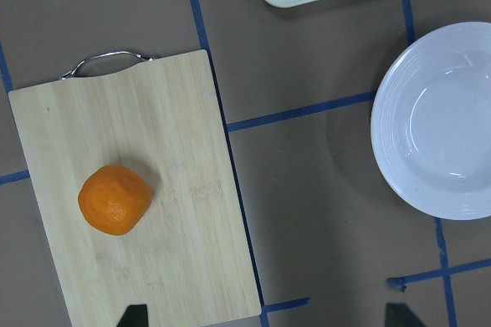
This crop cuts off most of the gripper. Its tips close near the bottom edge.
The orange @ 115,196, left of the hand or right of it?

Left.

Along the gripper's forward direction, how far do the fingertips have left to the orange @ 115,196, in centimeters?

25.6 cm.

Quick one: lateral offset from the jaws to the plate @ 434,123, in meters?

0.227 m right.

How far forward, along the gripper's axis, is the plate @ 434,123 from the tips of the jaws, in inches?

12.6 in.

